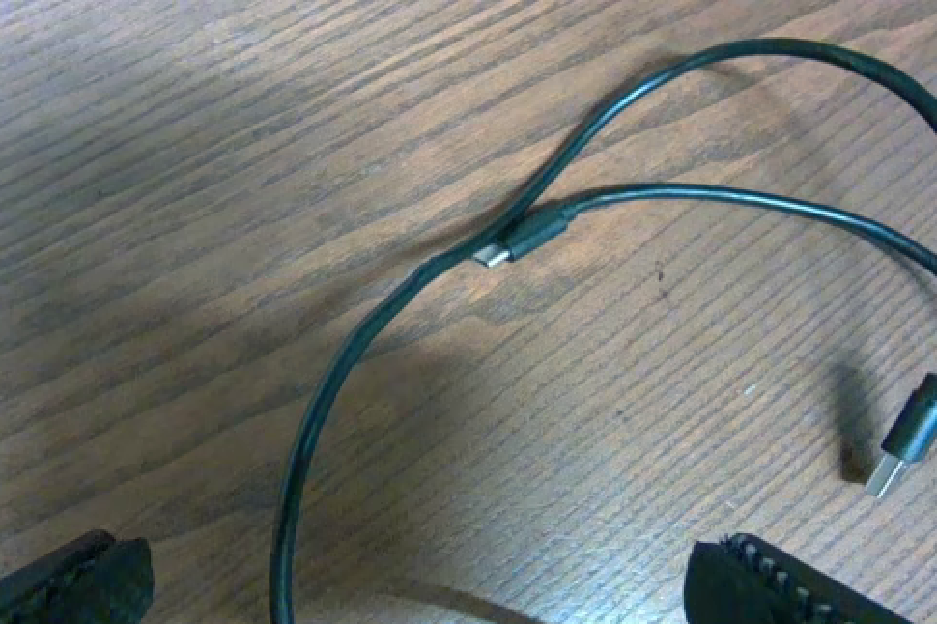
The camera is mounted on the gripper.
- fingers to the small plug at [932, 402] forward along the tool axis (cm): 6.9
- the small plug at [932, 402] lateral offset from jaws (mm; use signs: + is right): 134
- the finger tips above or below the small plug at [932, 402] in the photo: below
